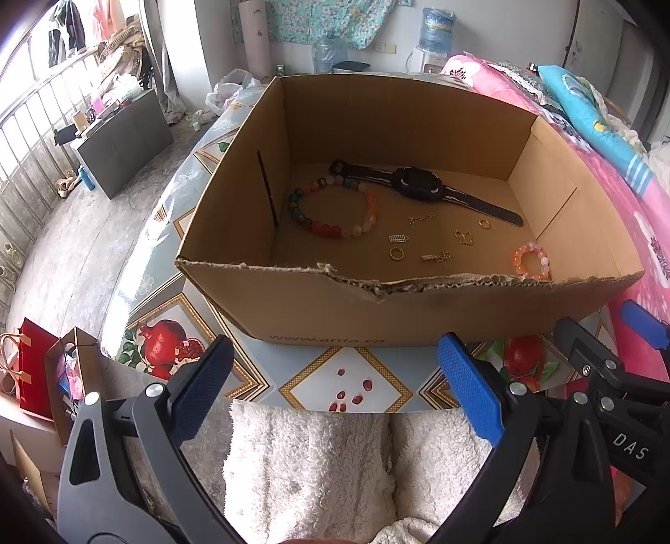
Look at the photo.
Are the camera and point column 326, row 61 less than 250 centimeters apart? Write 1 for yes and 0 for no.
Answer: 1
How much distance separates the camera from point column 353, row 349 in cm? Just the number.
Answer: 17.8
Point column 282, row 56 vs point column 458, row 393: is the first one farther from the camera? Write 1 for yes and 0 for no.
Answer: 1
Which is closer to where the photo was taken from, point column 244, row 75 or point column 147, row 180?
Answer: point column 147, row 180
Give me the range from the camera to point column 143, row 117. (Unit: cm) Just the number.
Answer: 91.6
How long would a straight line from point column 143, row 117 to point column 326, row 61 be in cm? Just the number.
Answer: 131.4
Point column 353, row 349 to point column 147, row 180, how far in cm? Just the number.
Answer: 143.0
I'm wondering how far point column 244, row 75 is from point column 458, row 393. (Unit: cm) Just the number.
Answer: 201.0
